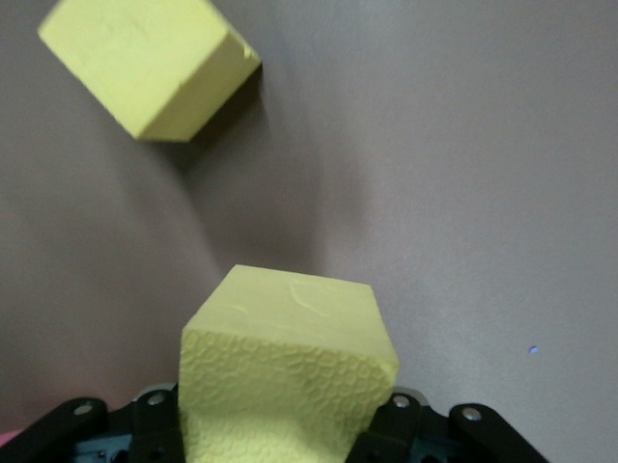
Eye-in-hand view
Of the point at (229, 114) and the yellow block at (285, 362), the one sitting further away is the point at (229, 114).
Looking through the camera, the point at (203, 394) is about 104 mm away.
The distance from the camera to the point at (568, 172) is 208 mm.
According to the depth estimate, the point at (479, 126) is 207 mm from the camera.
